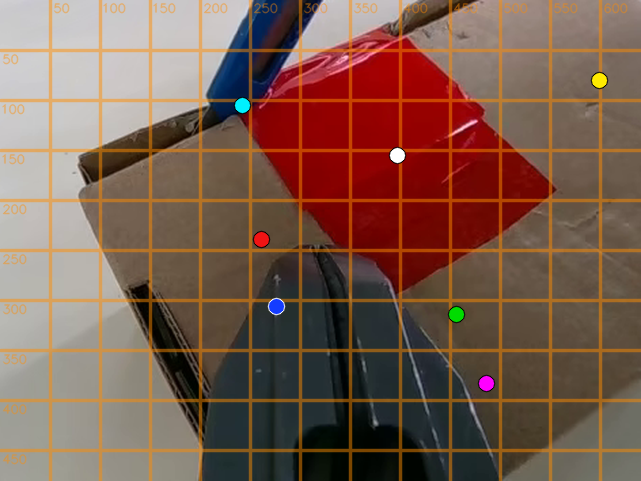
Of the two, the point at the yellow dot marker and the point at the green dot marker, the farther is the point at the yellow dot marker.
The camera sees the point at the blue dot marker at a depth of 7.0 cm.
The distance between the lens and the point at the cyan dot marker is 12.0 cm.
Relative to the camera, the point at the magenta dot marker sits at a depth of 9.6 cm.
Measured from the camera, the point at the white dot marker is 11.7 cm away.
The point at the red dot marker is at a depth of 10.8 cm.
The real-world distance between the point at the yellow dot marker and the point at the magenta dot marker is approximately 8.1 cm.
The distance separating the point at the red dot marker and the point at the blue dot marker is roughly 3.9 cm.
